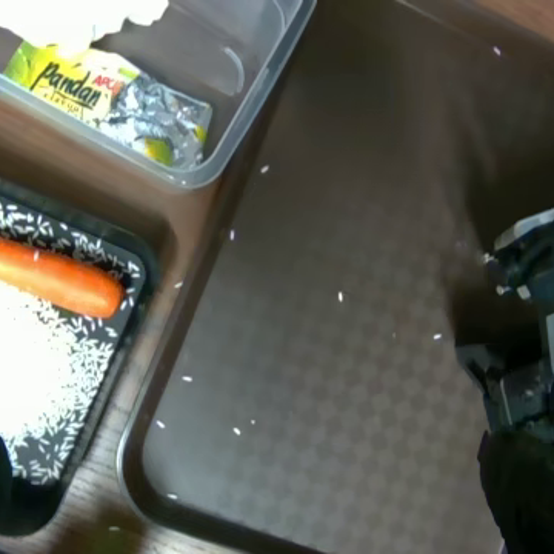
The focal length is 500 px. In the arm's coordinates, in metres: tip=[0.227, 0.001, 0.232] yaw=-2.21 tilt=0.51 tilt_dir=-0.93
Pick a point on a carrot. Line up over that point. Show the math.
Carrot: at (46, 274)
Spot straight below the gripper: (188, 338)
Offset right in the image ≈ -0.085 m
Offset up in the image ≈ 0.041 m
Image right, in the arm's axes = (cos(yaw), sin(yaw)) = (cos(-2.21), sin(-2.21)) = (-0.597, -0.803)
Image up, in the arm's axes = (-sin(yaw), cos(yaw)) = (0.803, -0.597)
Move = offset right × image right + offset up × image up = -0.085 × (-0.597, -0.803) + 0.041 × (0.803, -0.597) = (0.084, 0.044) m
New position = tip + move = (0.227, 0.001) + (0.084, 0.044) = (0.311, 0.045) m
Length of the move = √(0.084² + 0.044²) = 0.095 m
Lined up before the move (within 0.02 m)? 0.095 ≥ 0.02, so no
